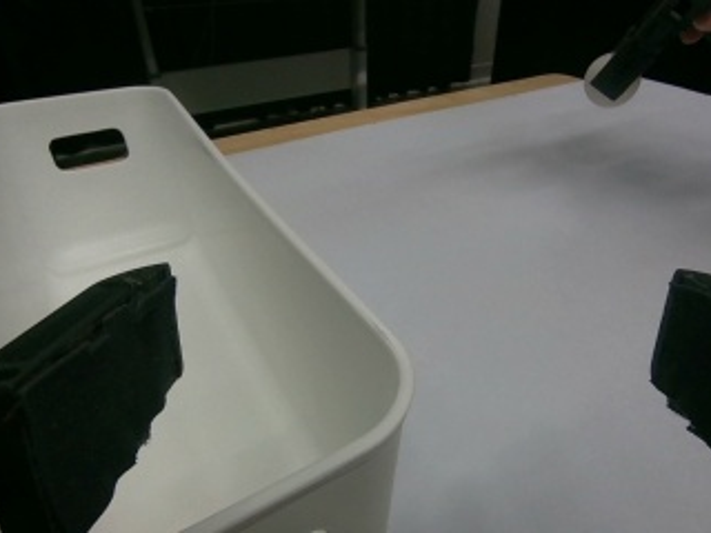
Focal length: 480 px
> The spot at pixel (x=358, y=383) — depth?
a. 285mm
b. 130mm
b.
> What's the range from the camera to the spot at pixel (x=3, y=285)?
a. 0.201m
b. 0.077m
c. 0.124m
a.
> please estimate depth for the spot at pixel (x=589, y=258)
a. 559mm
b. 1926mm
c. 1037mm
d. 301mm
d.
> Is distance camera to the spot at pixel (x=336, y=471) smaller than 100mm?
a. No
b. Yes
b.
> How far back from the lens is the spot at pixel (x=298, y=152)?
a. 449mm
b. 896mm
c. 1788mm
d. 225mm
a.
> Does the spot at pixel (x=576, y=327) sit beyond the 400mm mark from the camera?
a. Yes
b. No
b.
